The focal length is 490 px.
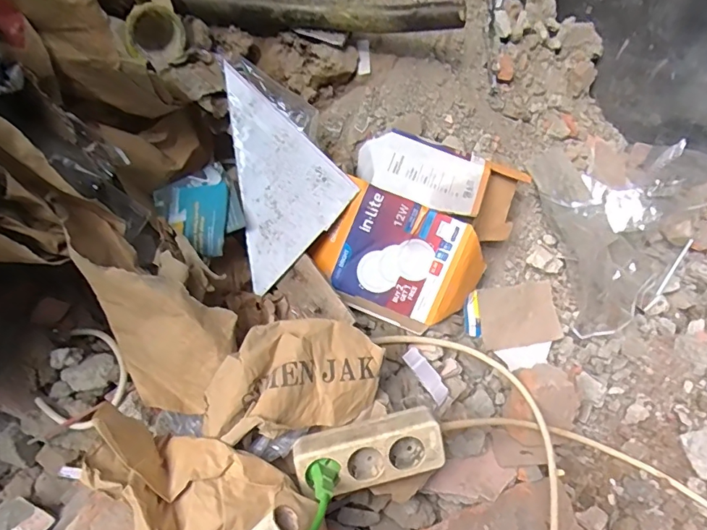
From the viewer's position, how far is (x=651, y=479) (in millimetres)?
609

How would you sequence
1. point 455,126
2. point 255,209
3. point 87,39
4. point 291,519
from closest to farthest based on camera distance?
1. point 291,519
2. point 87,39
3. point 255,209
4. point 455,126

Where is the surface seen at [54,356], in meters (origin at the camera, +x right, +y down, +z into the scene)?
(-0.369, 0.114, 0.596)

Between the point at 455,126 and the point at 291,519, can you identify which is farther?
the point at 455,126

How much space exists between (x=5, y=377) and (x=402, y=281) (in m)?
0.515

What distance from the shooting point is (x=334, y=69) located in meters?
0.756

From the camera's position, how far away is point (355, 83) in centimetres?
77.8

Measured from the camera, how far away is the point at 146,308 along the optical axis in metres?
0.527

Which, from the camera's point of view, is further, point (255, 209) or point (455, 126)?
point (455, 126)

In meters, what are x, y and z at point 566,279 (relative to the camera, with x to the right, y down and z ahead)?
(0.346, 0.024, 0.797)

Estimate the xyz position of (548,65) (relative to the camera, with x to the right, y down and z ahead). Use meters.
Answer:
(0.367, -0.377, 0.938)

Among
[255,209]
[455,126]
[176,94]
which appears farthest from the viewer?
[455,126]

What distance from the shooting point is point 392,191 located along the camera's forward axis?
2.188ft

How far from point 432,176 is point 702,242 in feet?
1.936

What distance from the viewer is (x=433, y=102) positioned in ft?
2.573

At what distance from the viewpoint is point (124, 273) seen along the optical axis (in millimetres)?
497

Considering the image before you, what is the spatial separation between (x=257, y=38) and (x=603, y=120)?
72.3cm

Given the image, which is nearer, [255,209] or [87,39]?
[87,39]

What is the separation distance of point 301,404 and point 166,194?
335 mm

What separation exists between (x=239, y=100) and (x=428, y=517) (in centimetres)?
58.0

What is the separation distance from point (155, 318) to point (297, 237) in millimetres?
208

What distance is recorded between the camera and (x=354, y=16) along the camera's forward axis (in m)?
0.701

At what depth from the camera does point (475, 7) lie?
0.871 metres
